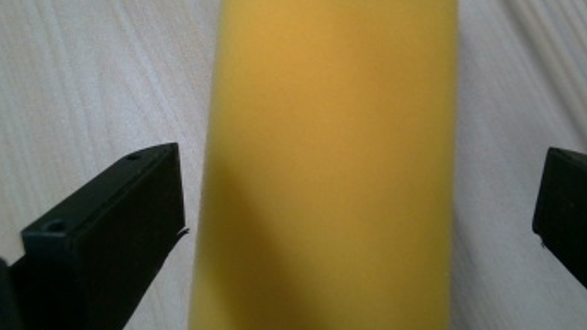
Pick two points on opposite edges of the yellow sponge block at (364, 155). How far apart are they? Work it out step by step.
Real size ≈ 6.8 cm
Endpoints: (207, 150), (452, 158)
Size in pixels = sqrt((452 - 207)^2 + (158 - 150)^2) = 245 px
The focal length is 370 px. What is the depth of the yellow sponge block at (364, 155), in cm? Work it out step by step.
Depth = focal length * real size / size in pixels = 370 * 6.8 / 245 = 10.3 cm
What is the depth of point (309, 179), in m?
0.102
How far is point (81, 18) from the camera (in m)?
0.142
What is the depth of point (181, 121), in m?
0.137
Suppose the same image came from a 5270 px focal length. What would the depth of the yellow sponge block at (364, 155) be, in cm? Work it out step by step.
Depth = focal length * real size / size in pixels = 5270 * 6.8 / 245 = 146.3 cm
